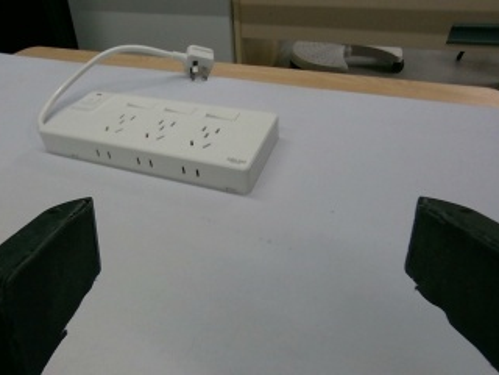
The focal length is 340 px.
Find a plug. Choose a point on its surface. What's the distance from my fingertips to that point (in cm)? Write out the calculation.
Where the fingertips would meet: at (249, 207), depth ≈ 11.2 cm
Plug: at (198, 66), depth ≈ 43.3 cm
Ahead = object depth - fingertip depth = 43.3 - 11.2 = 32.1 cm
Right of the fingertips ≈ -3.9 cm
Down from the fingertips ≈ -16.1 cm
Distance = √(ahead² + right² + down²) = √(32.1² + (-3.9)² + (-16.1)²) = 36.1 cm
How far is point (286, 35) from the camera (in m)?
1.456
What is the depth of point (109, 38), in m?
1.734
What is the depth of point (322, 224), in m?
0.234
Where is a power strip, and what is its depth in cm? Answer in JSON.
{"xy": [201, 144], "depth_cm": 27.8}
